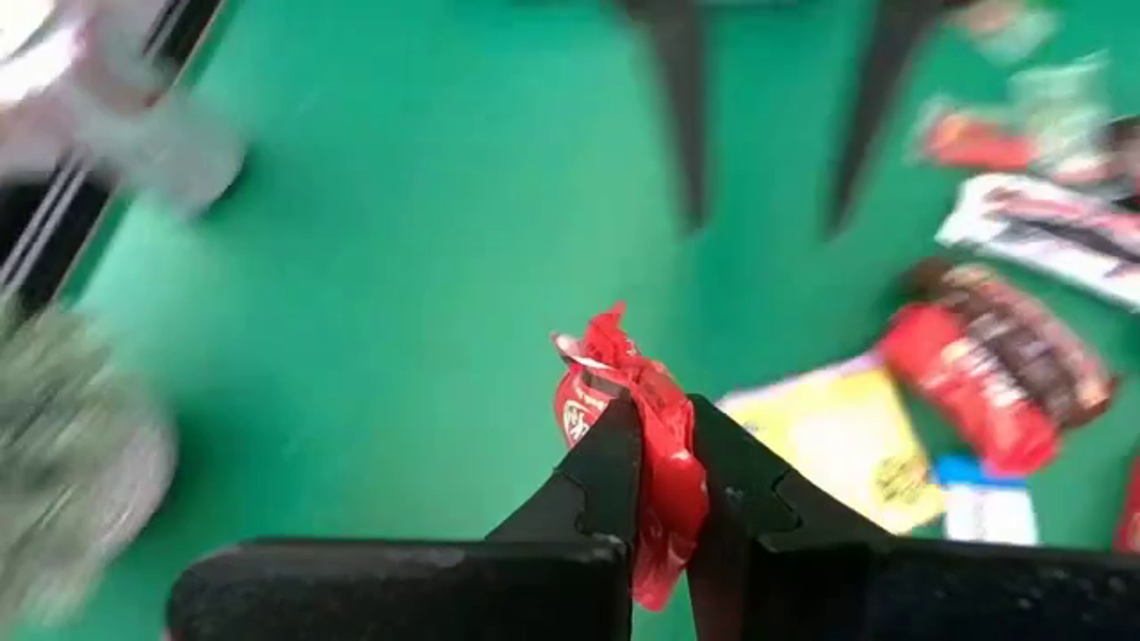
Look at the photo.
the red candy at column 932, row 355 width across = 2.9 centimeters.
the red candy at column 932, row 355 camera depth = 24.5 centimeters.
